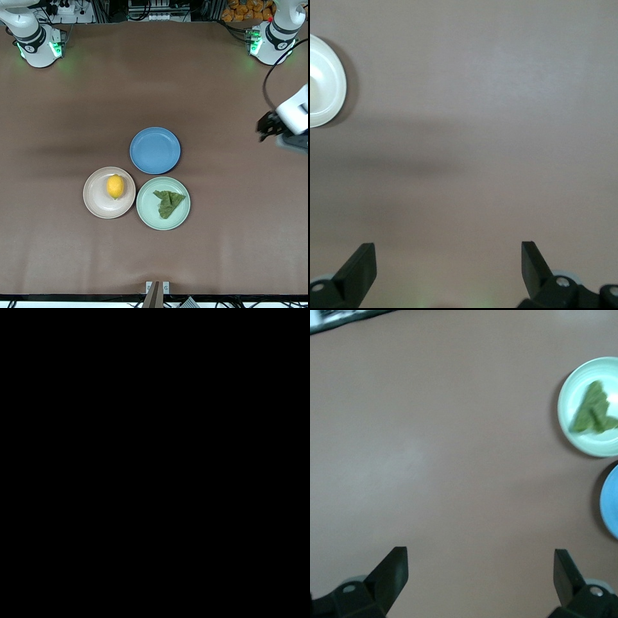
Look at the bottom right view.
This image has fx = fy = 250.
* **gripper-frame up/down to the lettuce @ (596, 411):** Up by 0.14 meters
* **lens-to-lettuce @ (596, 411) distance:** 0.50 meters
